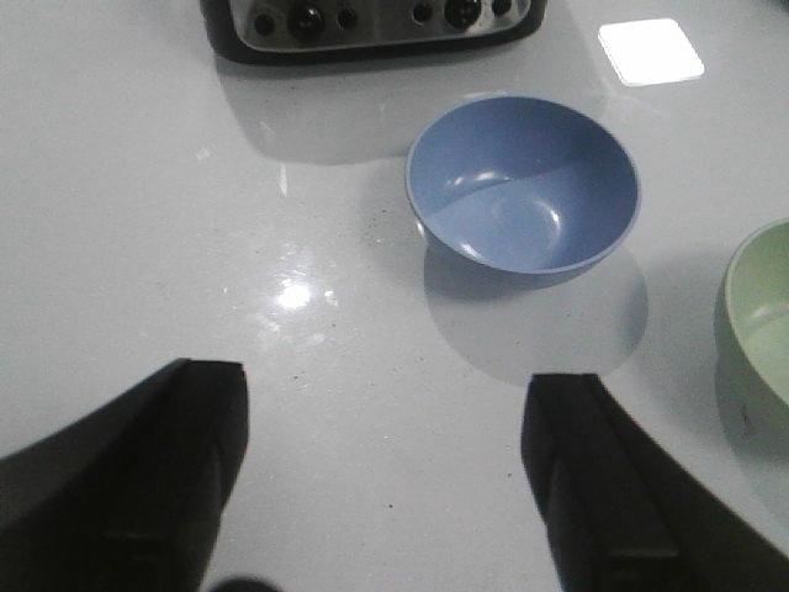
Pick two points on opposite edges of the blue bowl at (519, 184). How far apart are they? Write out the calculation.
Physical span ≈ 13.3 cm
Opposite edges: (417, 139), (627, 231)
Span in the image = √((627 − 417)² + (231 − 139)²) = 229 px
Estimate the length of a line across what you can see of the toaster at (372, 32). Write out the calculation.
Physical span ≈ 24.8 cm
Opposite edges: (208, 32), (531, 32)
Span in the image = 531 − 208 = 323 px
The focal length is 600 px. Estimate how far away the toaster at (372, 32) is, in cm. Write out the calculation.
Depth = focal length × physical span / span in the image = 600 × 24.8 / 323 = 46.1 cm
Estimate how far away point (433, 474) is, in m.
0.314
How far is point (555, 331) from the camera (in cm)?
36.0
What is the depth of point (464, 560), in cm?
29.3
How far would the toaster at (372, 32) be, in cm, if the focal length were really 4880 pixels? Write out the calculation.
Depth = focal length × physical span / span in the image = 4880 × 24.8 / 323 = 374.7 cm
